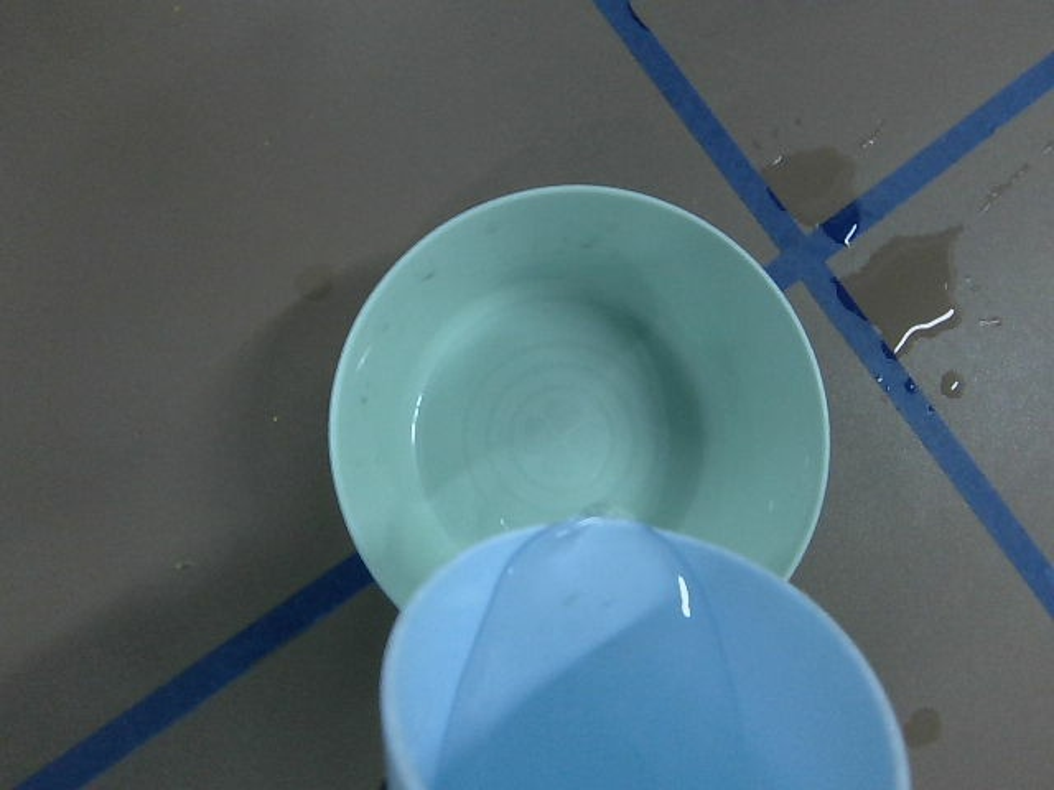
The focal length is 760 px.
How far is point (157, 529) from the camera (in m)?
0.213
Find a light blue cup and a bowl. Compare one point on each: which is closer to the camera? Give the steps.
Light blue cup: pixel (796, 716), depth ≈ 14.0 cm
Bowl: pixel (577, 353), depth ≈ 22.5 cm
Depths: 14.0 < 22.5
Closer to the camera: light blue cup
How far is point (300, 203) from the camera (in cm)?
22.9
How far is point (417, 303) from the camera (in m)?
0.196
